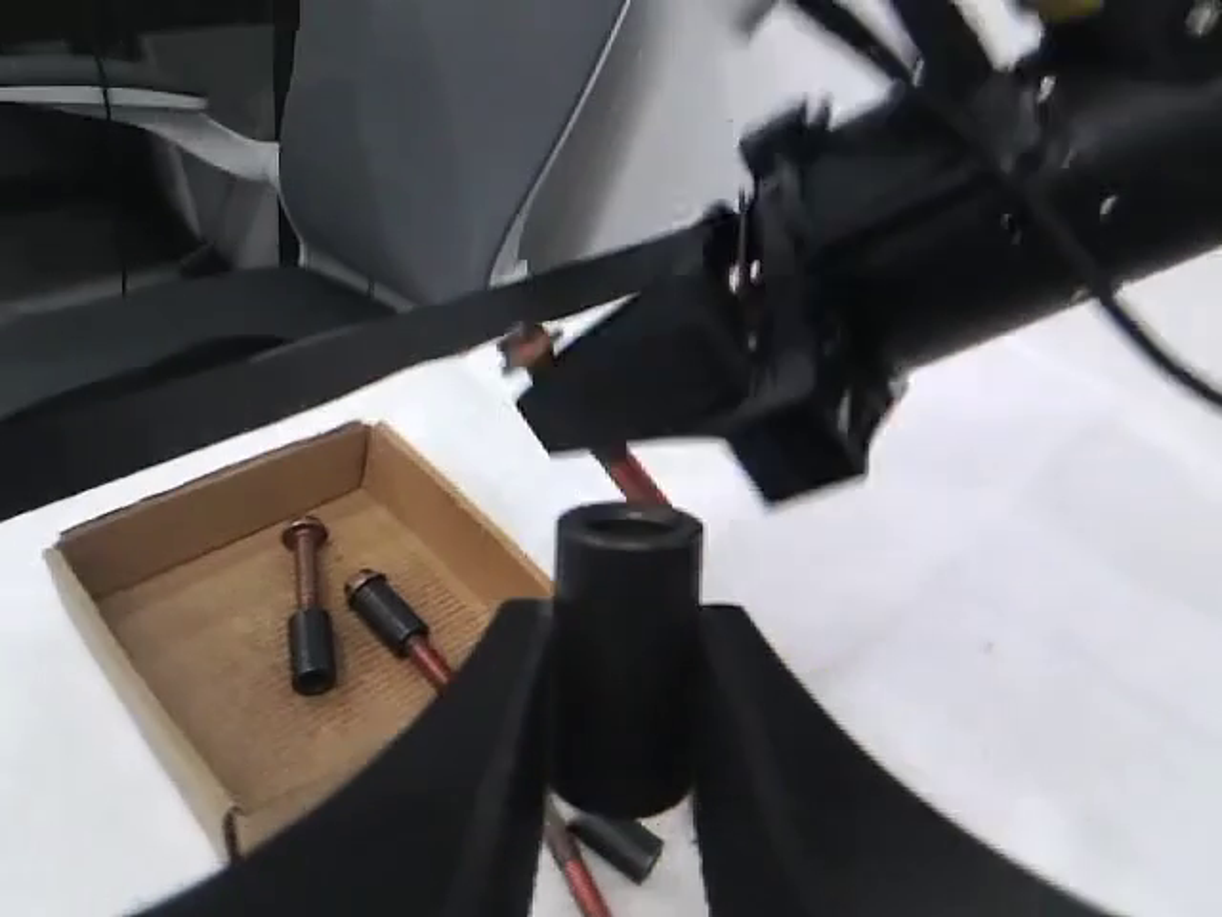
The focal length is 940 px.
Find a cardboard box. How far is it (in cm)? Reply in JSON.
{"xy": [176, 583], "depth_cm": 42.3}
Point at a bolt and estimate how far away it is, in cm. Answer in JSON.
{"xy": [302, 535], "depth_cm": 44.2}
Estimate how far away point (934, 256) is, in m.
0.182
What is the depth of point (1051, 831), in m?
0.395
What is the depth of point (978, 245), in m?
0.180
